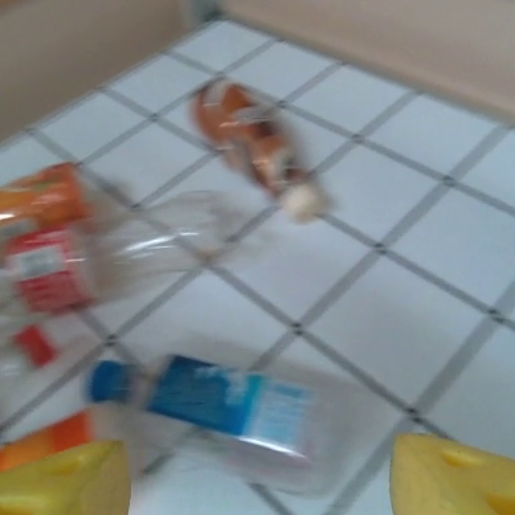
**Question:** How far left/right must the TCP travel to sit in line with the brown bottle at 246,134? (Unit: millimeters)
**Answer:** left 3

**Question:** left or right for the blue-label bottle at 220,405
**Answer:** left

**Question:** What is the forward (approach-axis) distance from the jaw tips to the blue-label bottle at 220,405? (Unit: millimeters)
**Answer:** 160

**Question:** how far in front of the tool tip is the brown bottle at 246,134, along the approach
(Unit: millimeters)
**Answer:** 390

